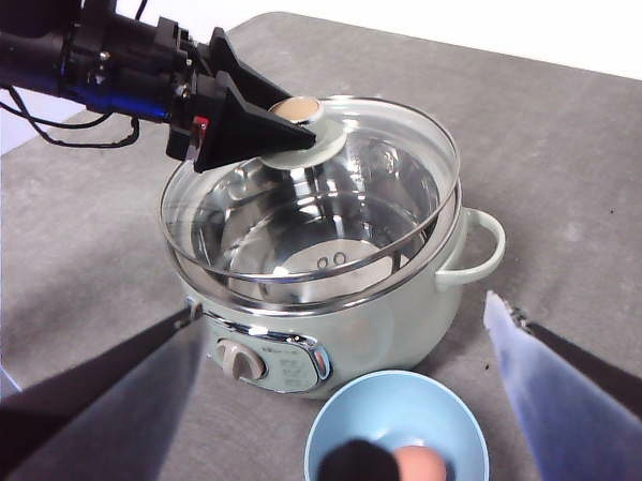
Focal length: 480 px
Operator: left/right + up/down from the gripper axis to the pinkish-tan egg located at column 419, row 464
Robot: Right 4.9 centimetres and down 21.3 centimetres.
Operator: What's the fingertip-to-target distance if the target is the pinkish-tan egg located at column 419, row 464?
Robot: About 26.2 centimetres.
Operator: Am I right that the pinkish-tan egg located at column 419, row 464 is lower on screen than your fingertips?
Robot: Yes.
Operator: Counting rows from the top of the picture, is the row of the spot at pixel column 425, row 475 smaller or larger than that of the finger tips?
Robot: Larger.
